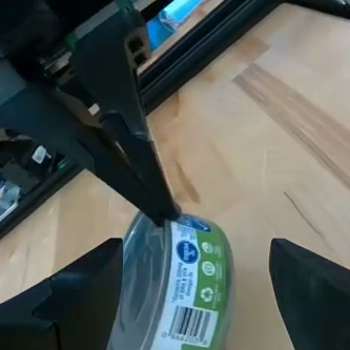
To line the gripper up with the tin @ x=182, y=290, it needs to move 0.5 centimeters left.
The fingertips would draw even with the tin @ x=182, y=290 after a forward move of 1.2 centimeters.
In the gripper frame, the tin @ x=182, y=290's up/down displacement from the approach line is 2.4 centimeters down.
